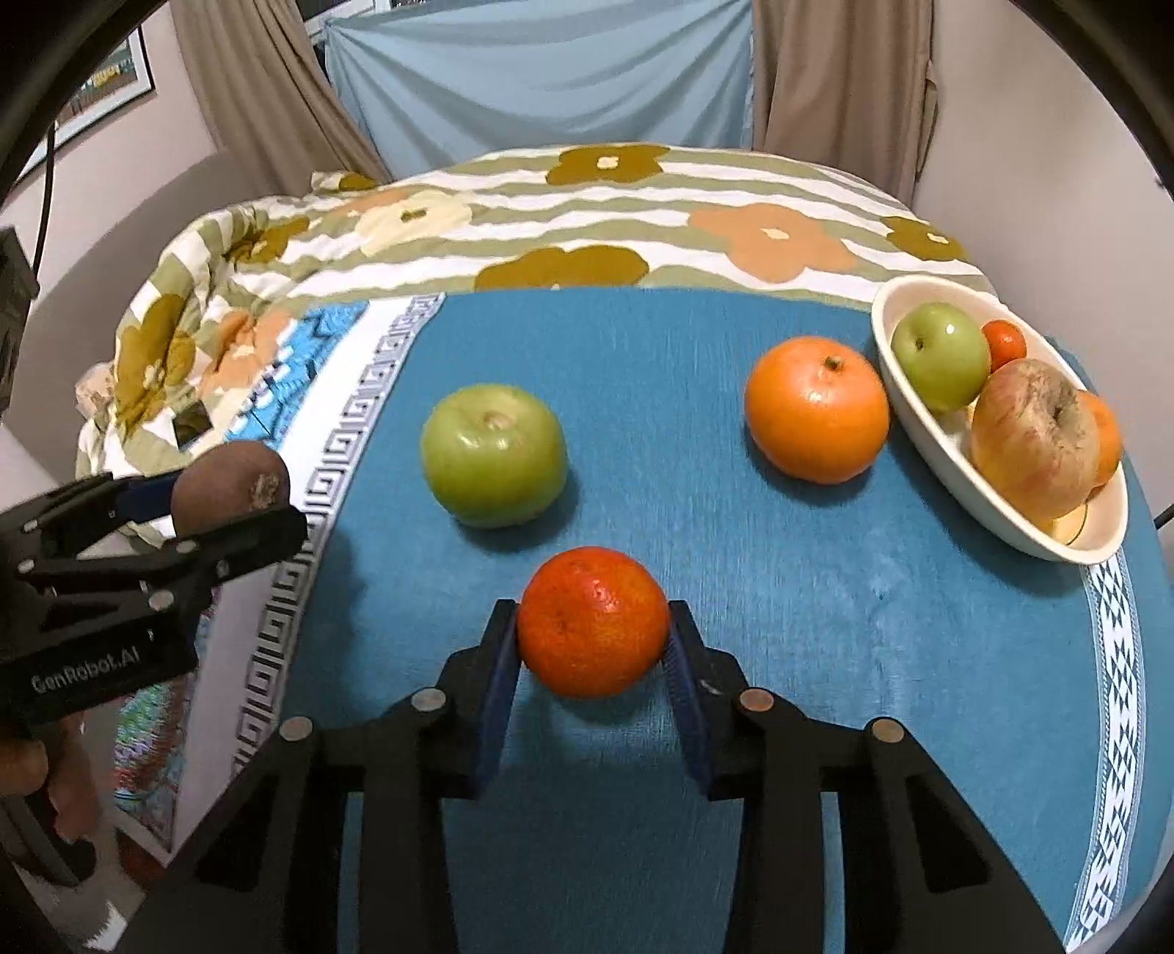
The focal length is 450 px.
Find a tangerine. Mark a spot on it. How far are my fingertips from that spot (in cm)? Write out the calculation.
Where the fingertips would meet: pixel (592, 625), depth ≈ 12.9 cm
Tangerine: pixel (593, 614), depth ≈ 9.7 cm
Ahead = object depth - fingertip depth = 9.7 - 12.9 = -3.2 cm
Right of the fingertips ≈ 0.0 cm
Down from the fingertips ≈ -1.2 cm
Distance = sqrt(ahead^2 + right^2 + down^2) = sqrt((-3.2)^2 + 0.0^2 + (-1.2)^2) = 3.4 cm
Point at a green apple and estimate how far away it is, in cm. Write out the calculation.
Location: (491, 442)
Edges: (422, 468), (564, 441)
Apparent size = sqrt((564 - 422)^2 + (468 - 441)^2) = 145 px
True size ≈ 4.9 cm
Distance = focal length * true size / apparent size = 450 * 4.9 / 145 = 15.2 cm
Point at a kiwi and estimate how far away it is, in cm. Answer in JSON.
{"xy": [238, 478], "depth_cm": 11.5}
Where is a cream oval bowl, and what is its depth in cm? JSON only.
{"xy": [939, 439], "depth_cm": 13.6}
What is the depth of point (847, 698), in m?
0.126
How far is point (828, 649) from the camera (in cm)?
13.6
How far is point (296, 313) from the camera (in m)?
0.658
